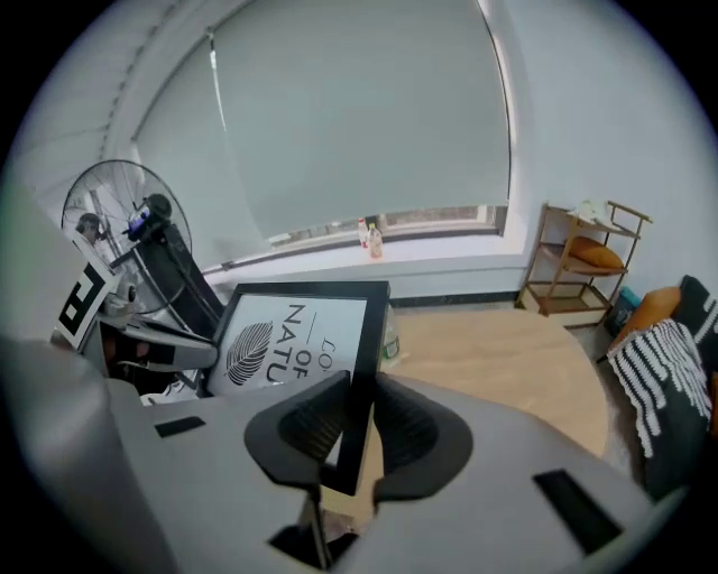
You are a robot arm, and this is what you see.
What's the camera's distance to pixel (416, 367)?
Around 409 mm.
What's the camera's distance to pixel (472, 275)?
Around 1005 mm.
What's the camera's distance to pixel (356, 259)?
Around 1168 mm.
